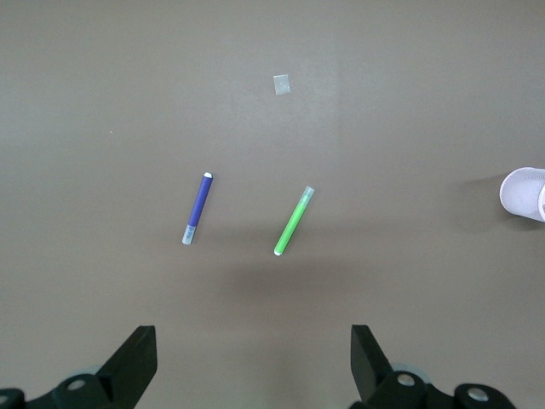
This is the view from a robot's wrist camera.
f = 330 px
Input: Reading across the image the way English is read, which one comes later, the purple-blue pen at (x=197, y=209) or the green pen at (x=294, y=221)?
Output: the green pen
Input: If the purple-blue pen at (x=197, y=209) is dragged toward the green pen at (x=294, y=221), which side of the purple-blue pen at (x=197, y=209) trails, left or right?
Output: left
